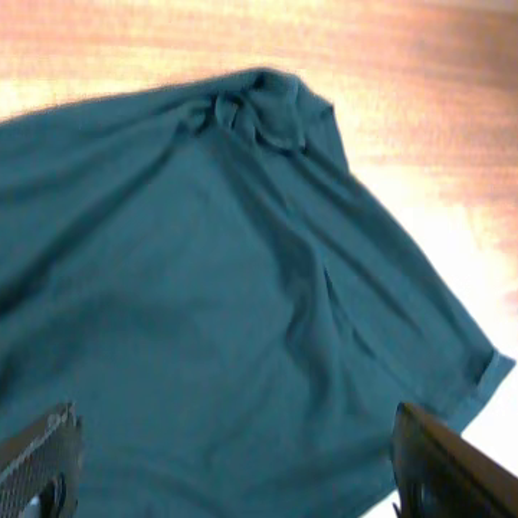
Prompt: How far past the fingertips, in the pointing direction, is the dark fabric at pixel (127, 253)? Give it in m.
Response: 0.246

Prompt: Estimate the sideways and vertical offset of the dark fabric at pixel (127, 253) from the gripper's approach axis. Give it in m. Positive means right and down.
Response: [-0.085, 0.078]

